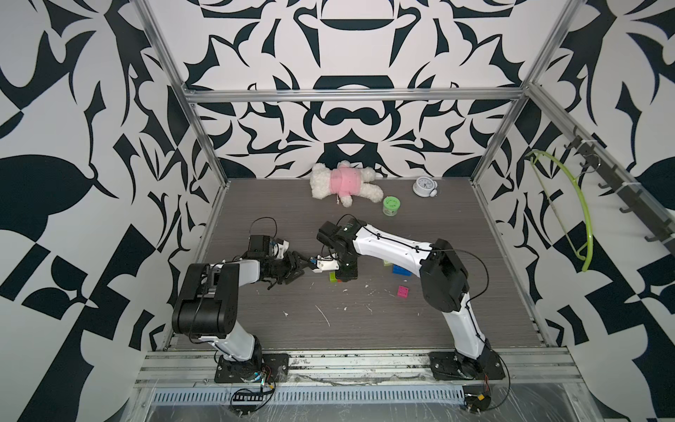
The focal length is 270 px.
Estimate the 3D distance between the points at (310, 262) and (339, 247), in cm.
17.3
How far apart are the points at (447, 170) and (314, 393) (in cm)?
103.0
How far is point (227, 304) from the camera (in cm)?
47.3
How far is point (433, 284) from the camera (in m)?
0.512
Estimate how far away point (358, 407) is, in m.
0.698
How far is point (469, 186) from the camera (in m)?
1.228
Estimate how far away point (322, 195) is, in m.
1.111
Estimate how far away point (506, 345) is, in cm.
79.4
